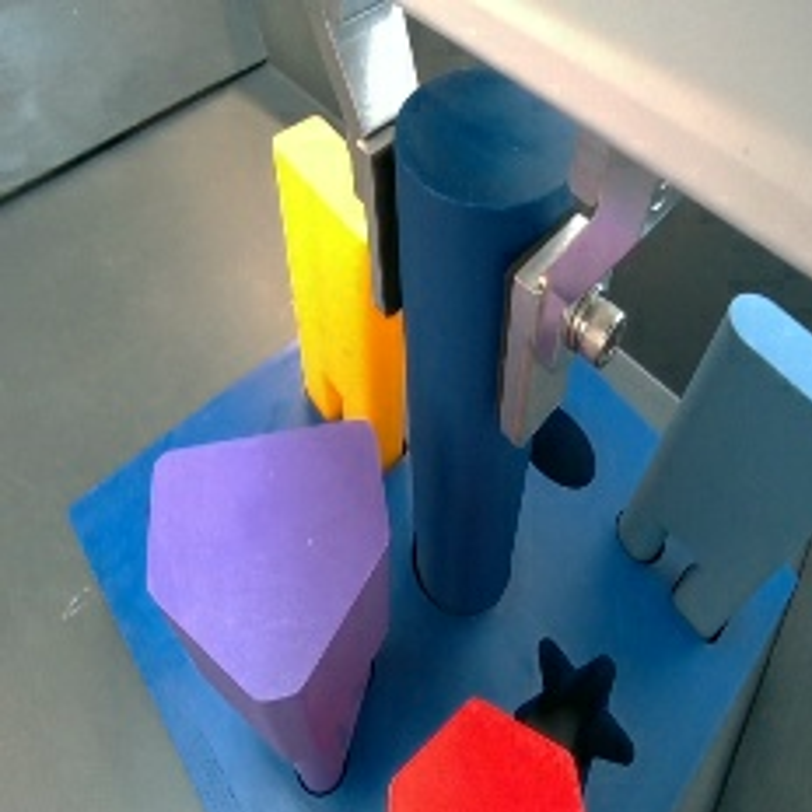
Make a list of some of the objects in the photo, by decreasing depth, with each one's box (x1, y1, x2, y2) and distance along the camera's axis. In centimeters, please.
1. yellow block: [273, 119, 406, 466], 20.4 cm
2. purple block: [147, 424, 388, 791], 12.0 cm

